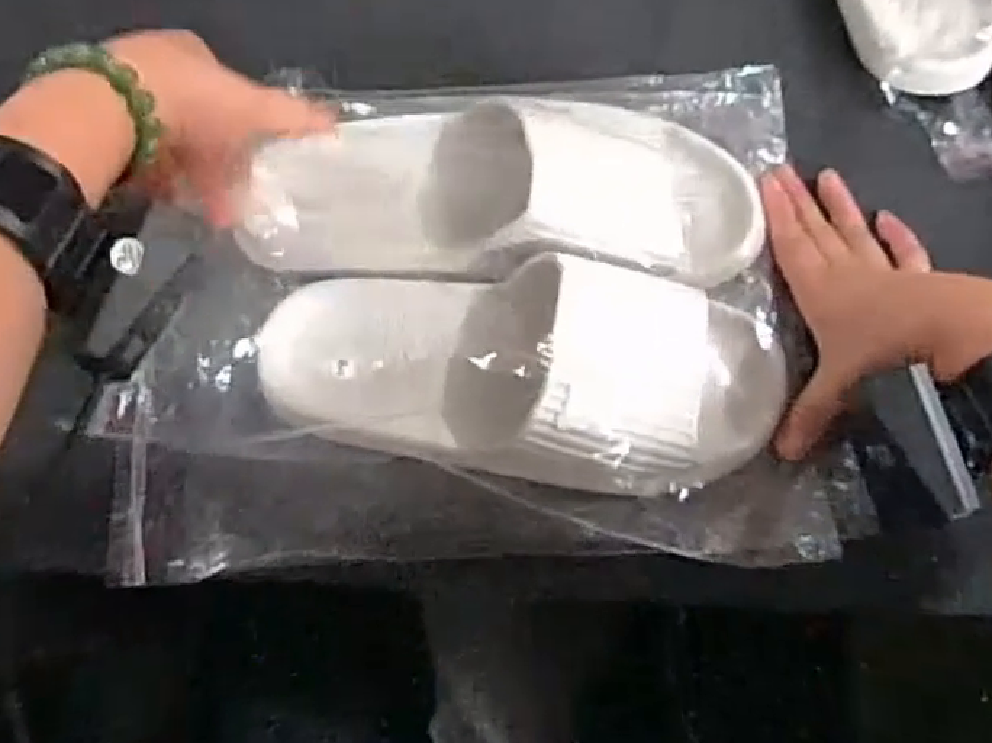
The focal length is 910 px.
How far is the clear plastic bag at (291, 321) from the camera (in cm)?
48.0
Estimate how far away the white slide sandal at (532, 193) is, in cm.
48.8
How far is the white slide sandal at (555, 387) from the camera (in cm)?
45.6
